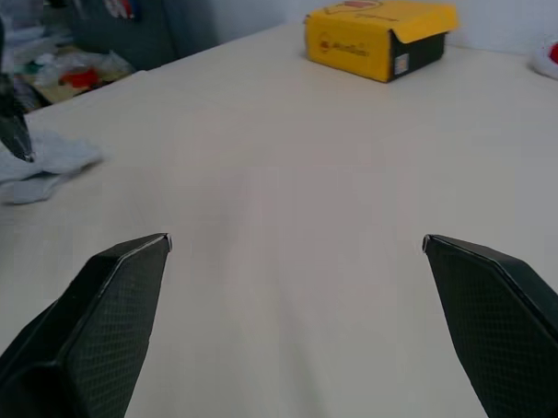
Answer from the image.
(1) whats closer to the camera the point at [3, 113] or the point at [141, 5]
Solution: point at [3, 113]
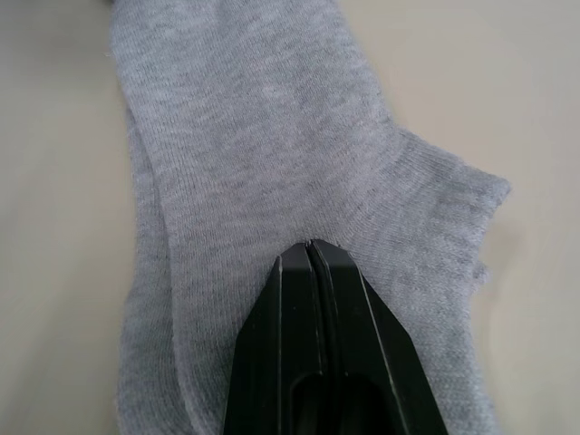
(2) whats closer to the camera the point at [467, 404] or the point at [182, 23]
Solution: point at [467, 404]
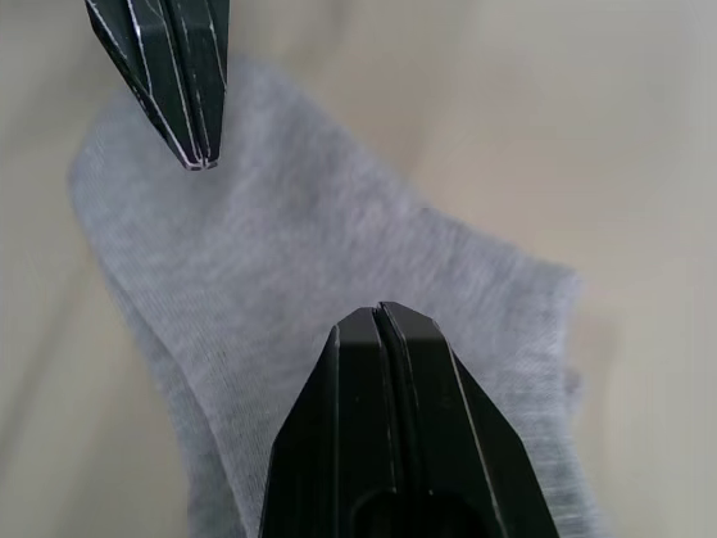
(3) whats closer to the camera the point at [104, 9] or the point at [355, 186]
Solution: point at [104, 9]
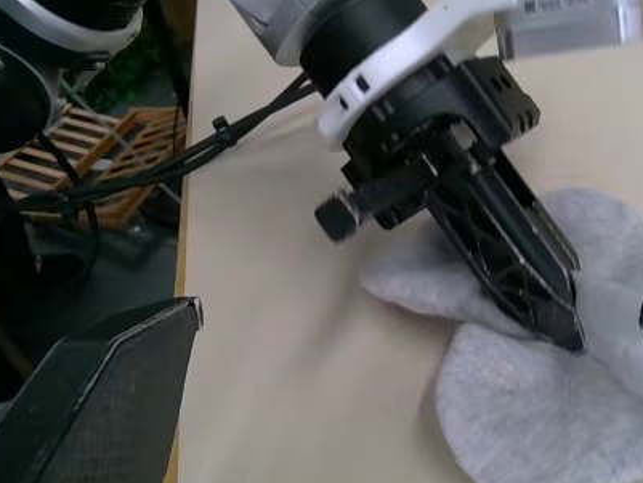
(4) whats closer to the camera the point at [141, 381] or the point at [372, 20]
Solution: point at [141, 381]
